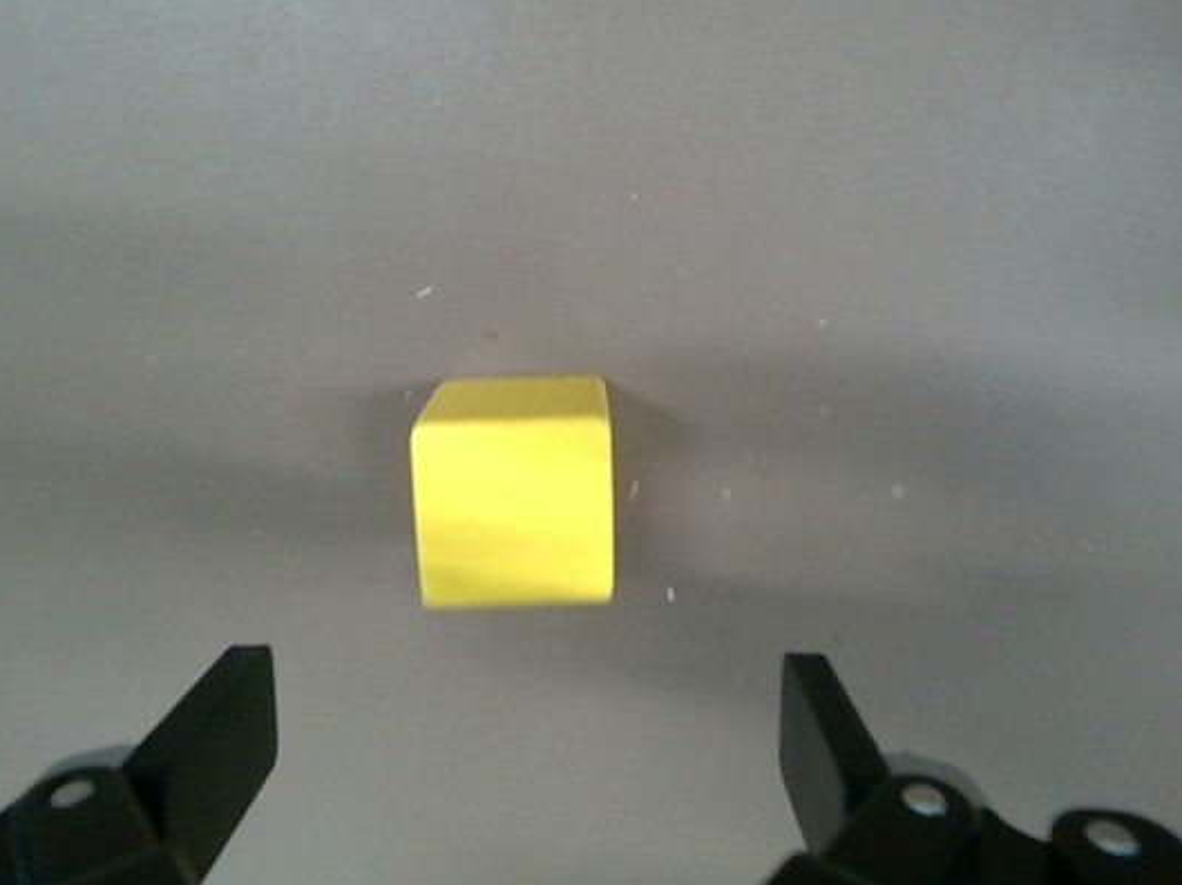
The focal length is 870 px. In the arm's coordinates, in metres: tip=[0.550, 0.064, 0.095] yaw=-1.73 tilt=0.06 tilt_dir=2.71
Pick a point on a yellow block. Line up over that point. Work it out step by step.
Yellow block: at (510, 454)
Where the gripper would land: (551, 556)
Gap right in the image ≈ -0.010 m
Gap up in the image ≈ 0.027 m
Image right, in the arm's axes = (cos(yaw), sin(yaw)) = (cos(-1.73), sin(-1.73)) = (-0.159, -0.987)
Image up, in the arm's axes = (-sin(yaw), cos(yaw)) = (0.987, -0.159)
Move = gap right * image right + gap up * image up = -0.010 * (-0.159, -0.987) + 0.027 * (0.987, -0.159) = (0.028, 0.006) m
New position = tip + move = (0.550, 0.064) + (0.028, 0.006) = (0.578, 0.070) m
Distance to move = sqrt(0.028^2 + 0.006^2) = 0.029 m
Lined up before the move (within 0.02 m)? 0.029 >= 0.02, so no
